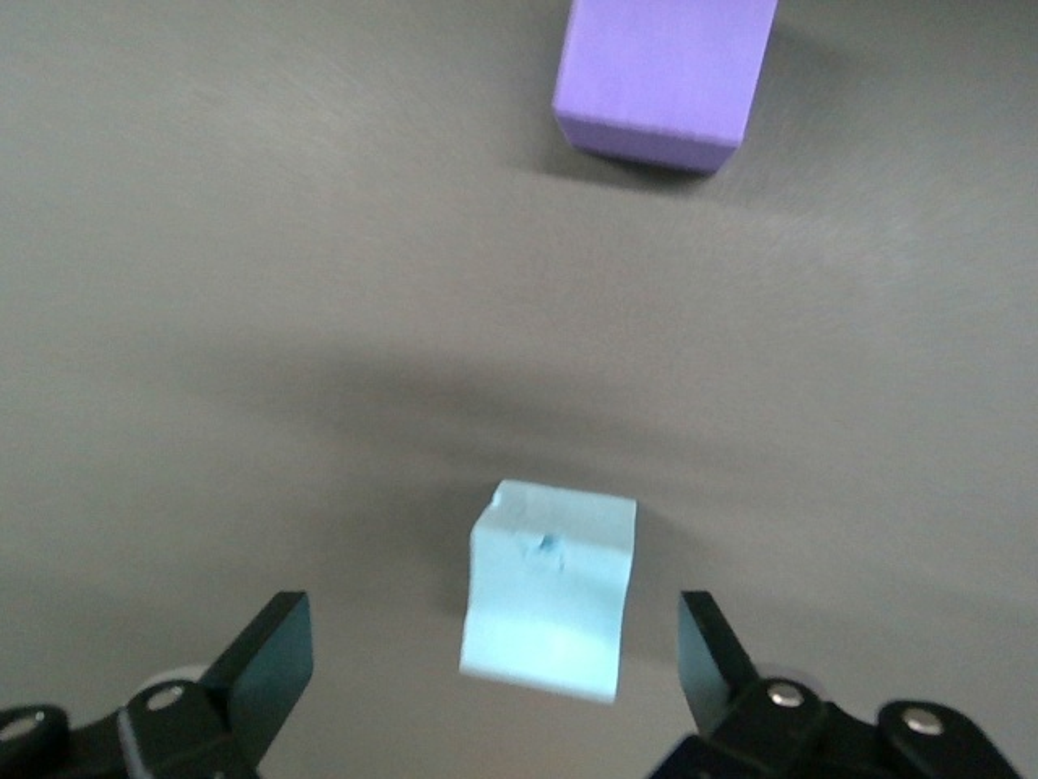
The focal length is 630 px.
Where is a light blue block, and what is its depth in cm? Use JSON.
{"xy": [553, 550], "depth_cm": 23.0}
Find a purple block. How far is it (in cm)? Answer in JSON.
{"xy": [657, 73], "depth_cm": 20.1}
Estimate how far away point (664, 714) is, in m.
0.301
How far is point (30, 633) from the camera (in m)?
0.356
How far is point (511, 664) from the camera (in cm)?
24.1
